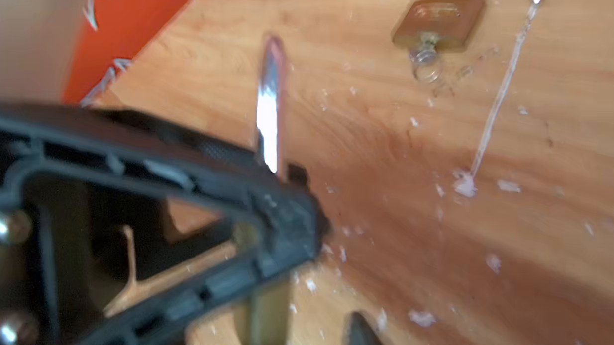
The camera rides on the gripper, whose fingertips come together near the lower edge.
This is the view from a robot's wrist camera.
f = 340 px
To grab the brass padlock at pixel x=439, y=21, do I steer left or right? Right
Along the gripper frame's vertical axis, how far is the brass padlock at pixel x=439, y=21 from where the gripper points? Up 0.045 m
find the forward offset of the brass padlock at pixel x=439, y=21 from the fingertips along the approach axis 0.216 m
